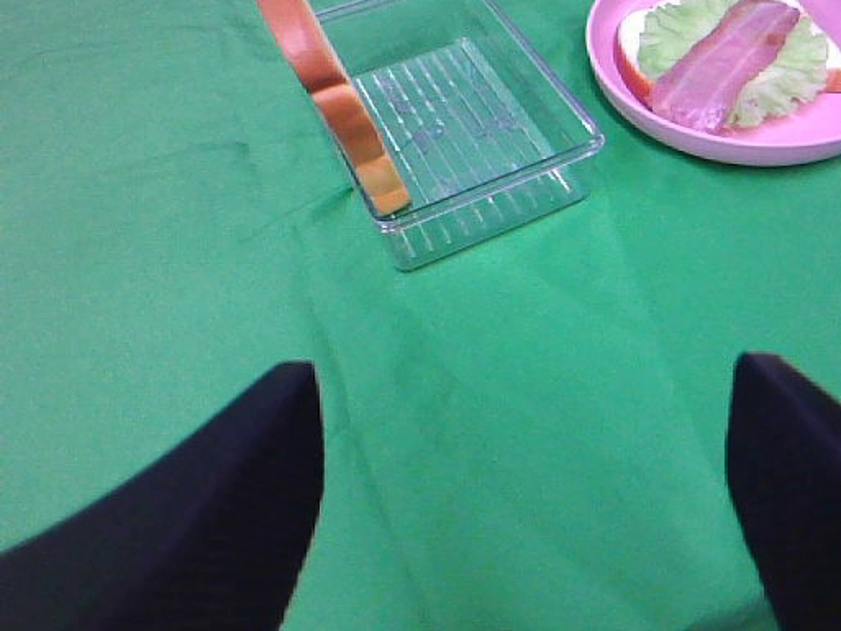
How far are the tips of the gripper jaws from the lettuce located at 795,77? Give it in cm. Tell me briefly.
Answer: Something like 42.3 centimeters.
